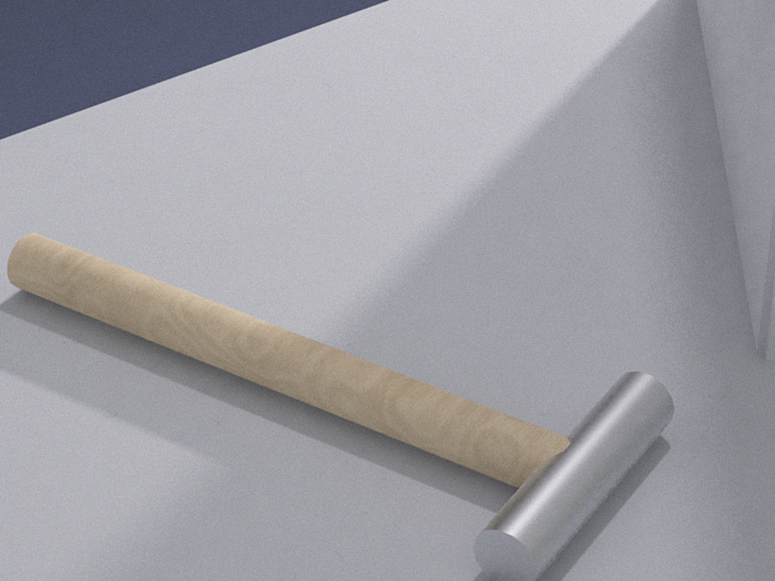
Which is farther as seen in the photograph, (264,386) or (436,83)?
(436,83)

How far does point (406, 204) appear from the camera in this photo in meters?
1.004

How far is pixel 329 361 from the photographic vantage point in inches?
34.10

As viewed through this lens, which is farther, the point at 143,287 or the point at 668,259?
the point at 668,259

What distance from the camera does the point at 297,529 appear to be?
0.823 m

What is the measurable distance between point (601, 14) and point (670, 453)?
0.361 m

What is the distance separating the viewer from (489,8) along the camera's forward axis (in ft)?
3.799

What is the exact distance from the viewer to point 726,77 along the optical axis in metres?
1.029

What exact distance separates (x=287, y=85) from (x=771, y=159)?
30.3cm

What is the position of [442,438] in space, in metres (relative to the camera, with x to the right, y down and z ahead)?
(0.021, 0.057, 0.840)

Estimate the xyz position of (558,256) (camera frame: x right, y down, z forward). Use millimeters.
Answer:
(76, -15, 969)

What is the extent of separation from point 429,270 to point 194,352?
0.123m

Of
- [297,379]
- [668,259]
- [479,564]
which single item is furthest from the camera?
[668,259]

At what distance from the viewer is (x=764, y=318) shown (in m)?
0.900

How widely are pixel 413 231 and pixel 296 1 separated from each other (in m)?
2.158

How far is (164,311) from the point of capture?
89.9 centimetres

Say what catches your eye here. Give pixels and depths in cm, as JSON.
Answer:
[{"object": "hammer", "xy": [381, 401], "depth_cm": 85.2}]

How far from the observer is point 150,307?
0.902 metres
